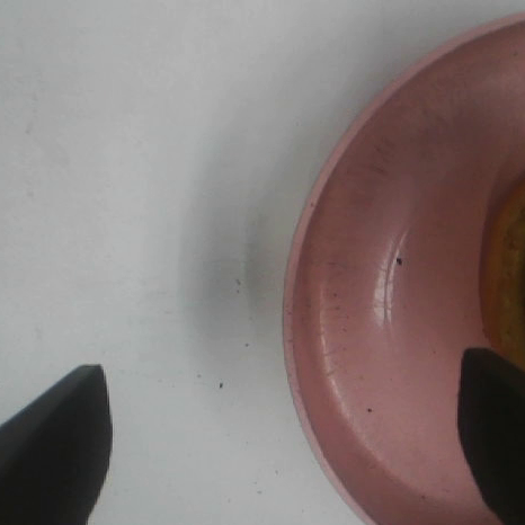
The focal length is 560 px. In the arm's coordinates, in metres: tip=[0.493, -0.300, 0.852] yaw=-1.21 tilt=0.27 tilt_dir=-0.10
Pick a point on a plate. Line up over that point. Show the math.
Plate: at (399, 339)
Spot straight below the gripper: (242, 308)
Error right in the image ≈ 0.057 m
Error up in the image ≈ -0.013 m
Image right, in the arm's axes = (cos(yaw), sin(yaw)) = (cos(-1.21), sin(-1.21)) = (0.353, -0.936)
Image up, in the arm's axes = (-sin(yaw), cos(yaw)) = (0.936, 0.353)
Move = error right × image right + error up × image up = 0.057 × (0.353, -0.936) + (-0.013) × (0.936, 0.353) = (0.008, -0.058) m
Target = tip + move = (0.493, -0.300) + (0.008, -0.058) = (0.501, -0.358) m
Length of the move = √(0.008² + (-0.058)²) = 0.059 m
Lined up already (within 0.02 m)? 0.059 ≥ 0.02, so no
